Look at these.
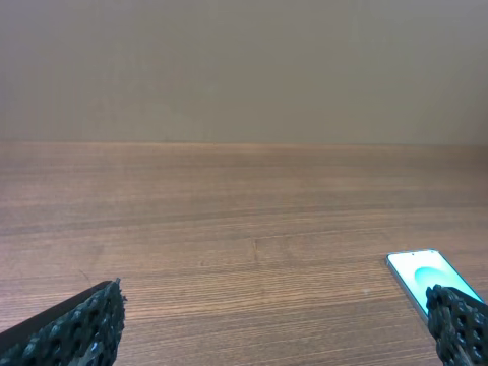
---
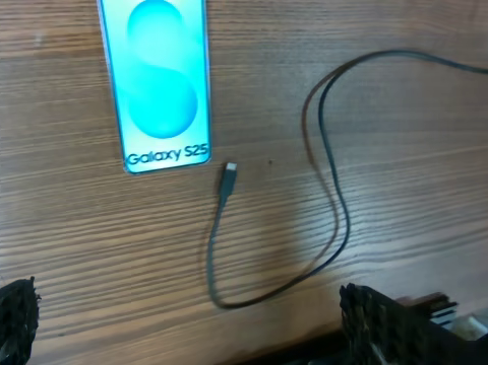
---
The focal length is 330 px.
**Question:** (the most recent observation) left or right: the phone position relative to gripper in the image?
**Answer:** left

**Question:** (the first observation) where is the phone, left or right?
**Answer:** right

